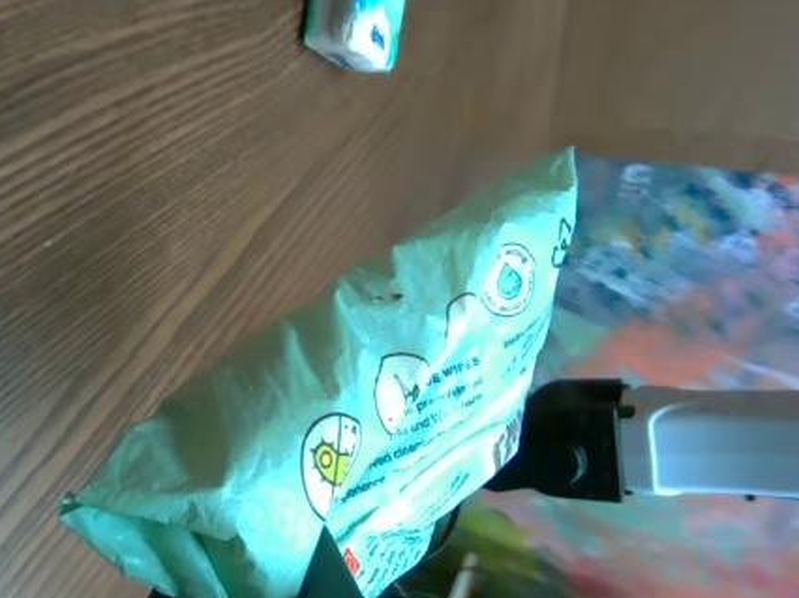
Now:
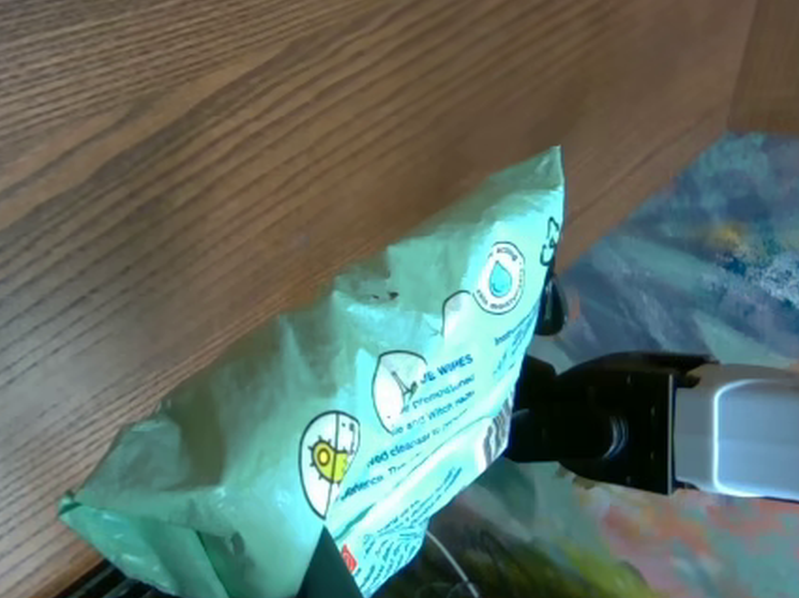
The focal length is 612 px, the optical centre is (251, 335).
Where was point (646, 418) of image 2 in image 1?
[599, 448]
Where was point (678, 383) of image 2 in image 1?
[620, 415]
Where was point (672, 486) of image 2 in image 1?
[623, 494]
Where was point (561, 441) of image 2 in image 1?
[537, 475]
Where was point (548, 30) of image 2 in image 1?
[452, 109]
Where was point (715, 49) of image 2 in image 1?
[540, 92]
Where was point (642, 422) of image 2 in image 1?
[596, 450]
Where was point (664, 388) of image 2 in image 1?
[611, 422]
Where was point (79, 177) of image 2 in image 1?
[161, 347]
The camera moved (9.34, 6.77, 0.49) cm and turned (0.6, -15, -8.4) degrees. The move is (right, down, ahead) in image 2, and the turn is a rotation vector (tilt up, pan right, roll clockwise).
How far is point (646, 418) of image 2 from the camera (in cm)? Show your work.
Match in image 1: (599, 448)
Lens distortion: small
Corrected for the turn = (599, 448) rotated by (-0.6, 15, 8.4) degrees = (828, 554)
Shift in x = 828 - 646 = 182 px
Pixels from centre = 828 - 251 = 577 px
Depth = (focal length * move right - pixels from centre * move ahead) / shift = (612 * 9.34 - 577 * 0.49) / 182 = (5716.08 - 282.73) / 182 = 5433.35 / 182 = 29.9 cm
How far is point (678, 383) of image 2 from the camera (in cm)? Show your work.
Match in image 1: (620, 415)
Lens distortion: small
Corrected for the turn = (620, 415) rotated by (-0.6, 15, 8.4) degrees = (865, 520)
Shift in x = 865 - 678 = 187 px
Pixels from centre = 865 - 251 = 614 px
Depth = (focal length * move right - pixels from centre * move ahead) / shift = (612 * 9.34 - 614 * 0.49) / 187 = (5716.08 - 300.86) / 187 = 5415.22 / 187 = 29.0 cm
